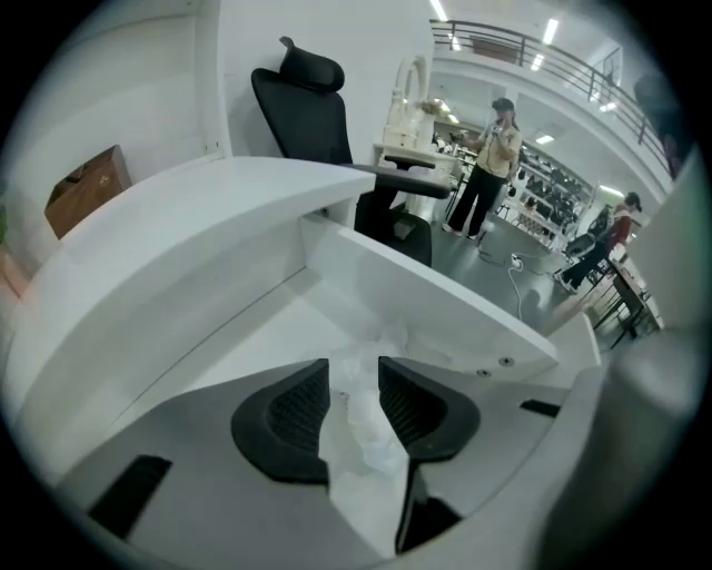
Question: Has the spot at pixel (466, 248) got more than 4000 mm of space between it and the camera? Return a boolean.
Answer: false

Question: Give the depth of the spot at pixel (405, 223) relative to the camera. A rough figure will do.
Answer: Roughly 722 mm.

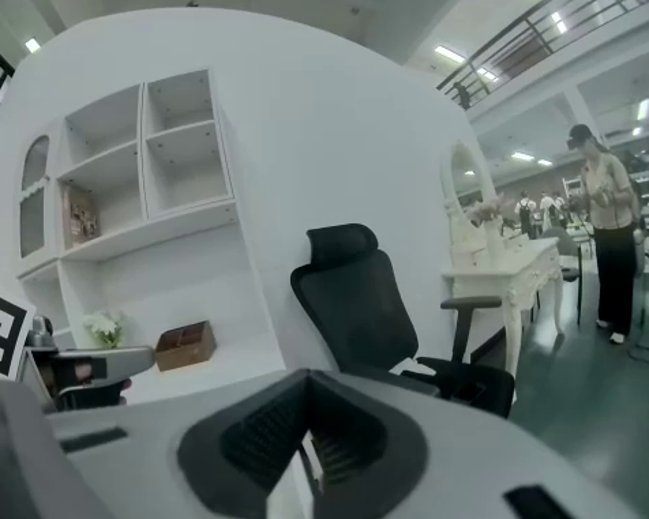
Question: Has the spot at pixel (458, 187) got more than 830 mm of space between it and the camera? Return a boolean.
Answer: true

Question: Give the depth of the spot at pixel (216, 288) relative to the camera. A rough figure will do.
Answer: Roughly 762 mm.

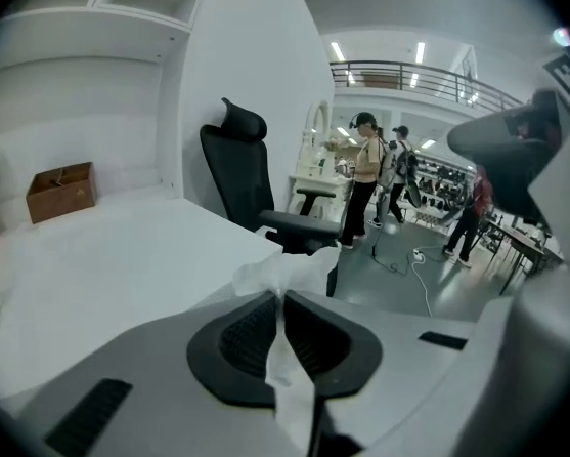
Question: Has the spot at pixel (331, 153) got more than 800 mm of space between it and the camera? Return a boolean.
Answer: true

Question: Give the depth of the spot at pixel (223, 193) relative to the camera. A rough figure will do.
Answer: Roughly 571 mm.

